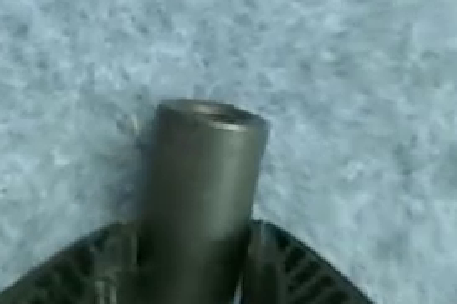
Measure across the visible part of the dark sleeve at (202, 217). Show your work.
Physical size ≈ 1.8 cm
Endpoints: (138, 205), (248, 227)
Size in the image = √((248 − 138)² + (227 − 205)²) = 112 px
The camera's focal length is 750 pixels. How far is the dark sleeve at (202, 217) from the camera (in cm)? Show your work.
Distance from the camera = focal length × physical size ÷ size in the image = 750 × 1.8 ÷ 112 = 12.1 cm
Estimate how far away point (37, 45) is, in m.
0.130
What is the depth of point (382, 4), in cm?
12.2
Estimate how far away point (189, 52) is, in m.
0.127
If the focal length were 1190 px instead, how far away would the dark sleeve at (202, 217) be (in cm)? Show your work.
Distance from the camera = focal length × physical size ÷ size in the image = 1190 × 1.8 ÷ 112 = 19.1 cm
